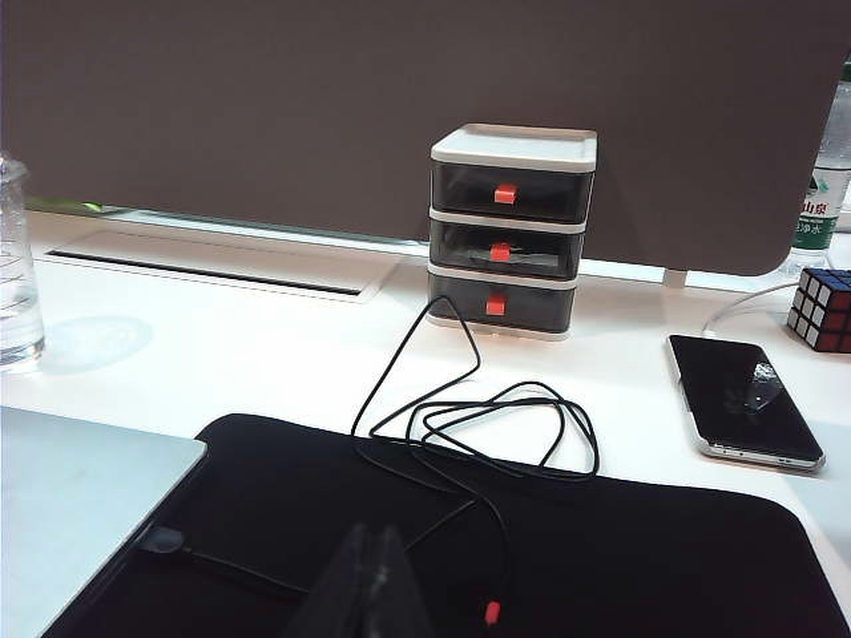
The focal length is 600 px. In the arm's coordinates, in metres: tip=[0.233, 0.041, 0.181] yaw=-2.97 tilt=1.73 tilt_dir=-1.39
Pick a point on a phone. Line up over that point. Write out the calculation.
Phone: at (743, 400)
Where the gripper would land: below the picture
Error right in the picture ≈ 0.229 m
Error up in the picture ≈ 0.306 m
Picture right, in the arm's axes = (cos(yaw), sin(yaw)) = (cos(-2.97), sin(-2.97)) = (-0.985, -0.171)
Picture up, in the arm's axes = (-sin(yaw), cos(yaw)) = (0.171, -0.985)
Move = error right × picture right + error up × picture up = 0.229 × (-0.985, -0.171) + 0.306 × (0.171, -0.985) = (-0.173, -0.341) m
New position = tip + move = (0.233, 0.041) + (-0.173, -0.341) = (0.060, -0.300) m
Length of the move = √((-0.173)² + (-0.341)²) = 0.382 m
Lined up before the move (within 0.02 m)? 0.382 ≥ 0.02, so no
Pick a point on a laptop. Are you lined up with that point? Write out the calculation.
Laptop: at (80, 511)
Where the gripper would land: below the picture
Error right in the picture ≈ -0.162 m
Error up in the picture ≈ 0.162 m
Picture right, in the arm's axes = (cos(yaw), sin(yaw)) = (cos(-2.97), sin(-2.97)) = (-0.985, -0.171)
Picture up, in the arm's axes = (-sin(yaw), cos(yaw)) = (0.171, -0.985)
Move = error right × picture right + error up × picture up = -0.162 × (-0.985, -0.171) + 0.162 × (0.171, -0.985) = (0.187, -0.132) m
New position = tip + move = (0.233, 0.041) + (0.187, -0.132) = (0.420, -0.091) m
Length of the move = √(0.187² + (-0.132)²) = 0.229 m
Lined up (within 0.02 m)? 0.229 ≥ 0.02, so no
